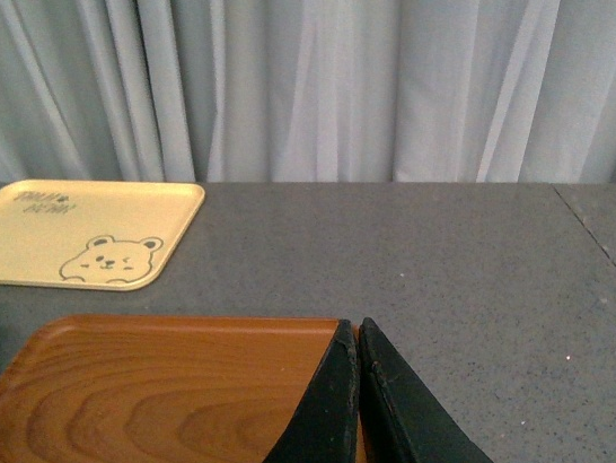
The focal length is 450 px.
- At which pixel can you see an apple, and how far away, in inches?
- The camera can't see the apple from here.
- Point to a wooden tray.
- (152,405)
